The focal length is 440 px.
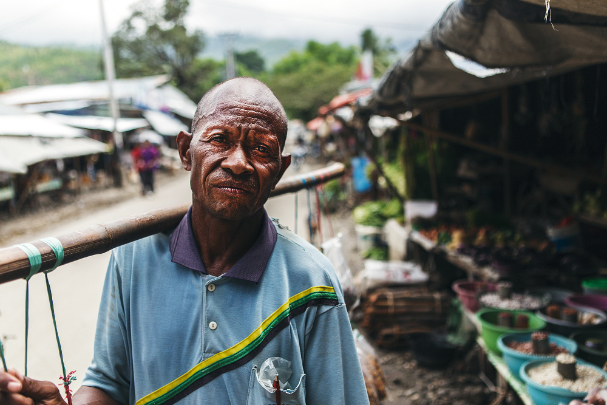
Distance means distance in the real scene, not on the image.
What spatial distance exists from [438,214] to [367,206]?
2594 millimetres

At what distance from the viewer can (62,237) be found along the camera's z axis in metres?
1.15

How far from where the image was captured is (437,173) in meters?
7.92

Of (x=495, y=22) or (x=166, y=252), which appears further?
(x=495, y=22)

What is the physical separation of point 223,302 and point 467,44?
2040 mm

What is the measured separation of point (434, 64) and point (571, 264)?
2.63 m

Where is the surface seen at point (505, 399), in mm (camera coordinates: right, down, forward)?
(1721, 1672, 3711)

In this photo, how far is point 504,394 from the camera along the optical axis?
3600mm

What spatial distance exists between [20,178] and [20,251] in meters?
15.4

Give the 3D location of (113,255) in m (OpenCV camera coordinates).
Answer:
(-0.61, 0.17, 1.41)

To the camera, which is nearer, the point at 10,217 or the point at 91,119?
the point at 10,217

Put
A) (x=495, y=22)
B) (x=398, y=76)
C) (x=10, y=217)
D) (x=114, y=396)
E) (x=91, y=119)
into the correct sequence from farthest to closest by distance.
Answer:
(x=91, y=119) → (x=10, y=217) → (x=398, y=76) → (x=495, y=22) → (x=114, y=396)

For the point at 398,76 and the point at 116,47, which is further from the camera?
the point at 116,47

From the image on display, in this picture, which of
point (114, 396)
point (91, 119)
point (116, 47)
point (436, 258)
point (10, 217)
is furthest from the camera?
point (116, 47)

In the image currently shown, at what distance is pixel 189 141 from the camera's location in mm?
1496

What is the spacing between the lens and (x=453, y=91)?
207 inches

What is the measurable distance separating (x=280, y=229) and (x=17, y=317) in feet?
17.3

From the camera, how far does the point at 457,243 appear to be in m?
5.76

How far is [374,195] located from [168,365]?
35.7ft

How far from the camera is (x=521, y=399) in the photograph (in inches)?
136

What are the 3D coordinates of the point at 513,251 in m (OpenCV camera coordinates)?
(2.41, 0.56, 5.01)

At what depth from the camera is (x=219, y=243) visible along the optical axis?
4.62ft

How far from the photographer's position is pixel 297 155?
84.1 ft
